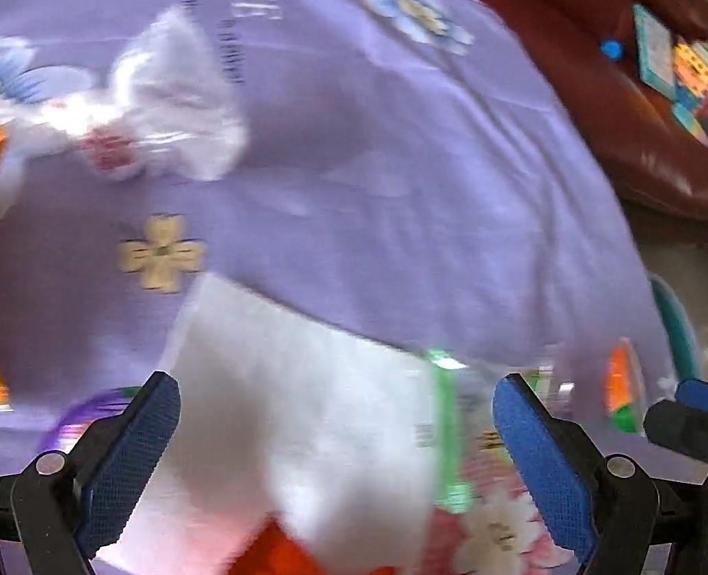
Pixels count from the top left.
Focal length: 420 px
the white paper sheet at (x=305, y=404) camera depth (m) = 0.18
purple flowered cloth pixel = (x=380, y=151)
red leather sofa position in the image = (x=620, y=28)
